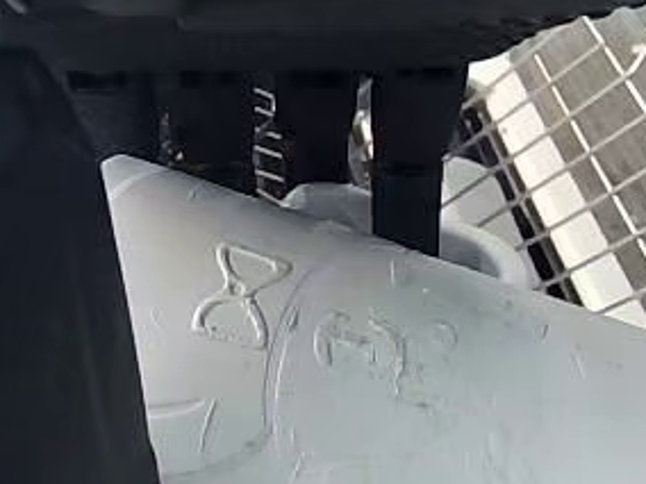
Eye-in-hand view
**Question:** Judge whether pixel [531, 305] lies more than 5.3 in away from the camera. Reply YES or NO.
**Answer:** NO

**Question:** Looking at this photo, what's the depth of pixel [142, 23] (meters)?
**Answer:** approx. 0.070 m

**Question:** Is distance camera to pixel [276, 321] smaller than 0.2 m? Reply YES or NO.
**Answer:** YES

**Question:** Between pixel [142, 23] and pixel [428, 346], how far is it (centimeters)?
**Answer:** approx. 5.8 cm

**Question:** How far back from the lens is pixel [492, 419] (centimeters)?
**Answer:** approx. 9.6 cm

